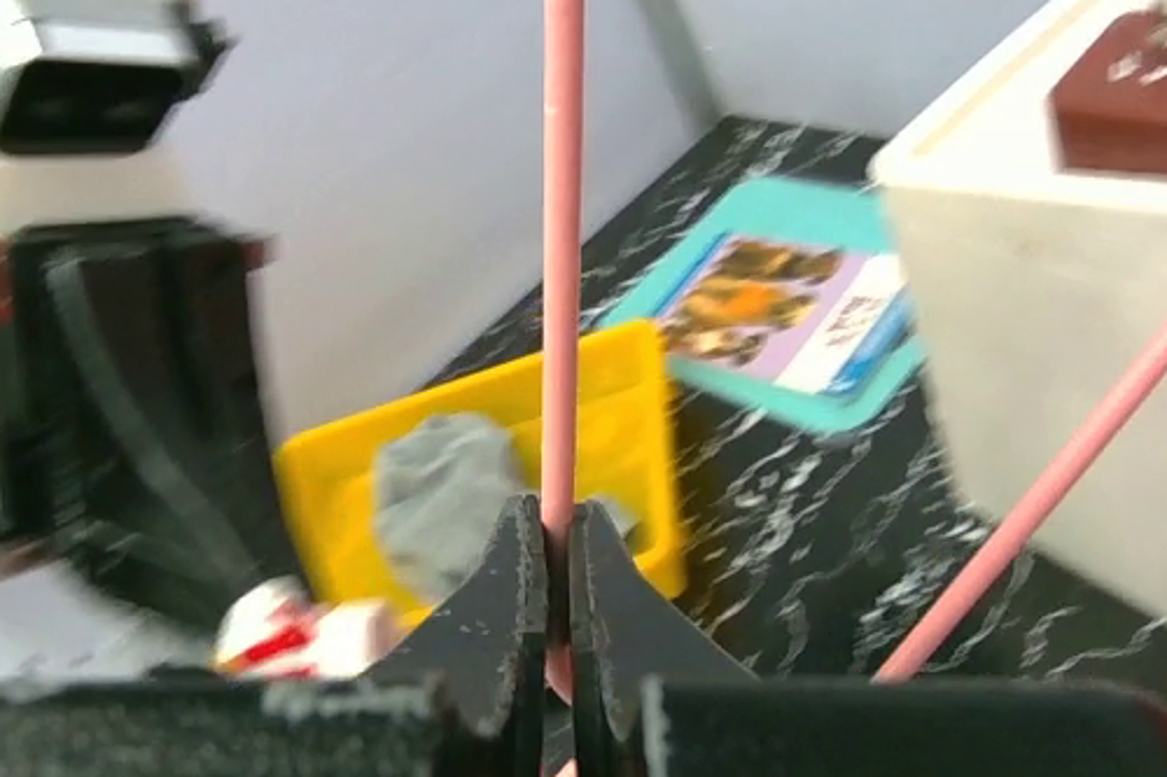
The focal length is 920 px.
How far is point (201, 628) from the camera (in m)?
0.233
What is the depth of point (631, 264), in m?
0.924
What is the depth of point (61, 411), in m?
0.228
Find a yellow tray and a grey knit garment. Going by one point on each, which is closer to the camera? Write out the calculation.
Yellow tray: at (325, 463), depth ≈ 85.6 cm
Grey knit garment: at (446, 479), depth ≈ 68.2 cm
Depths: 68.2 < 85.6
Closer: grey knit garment
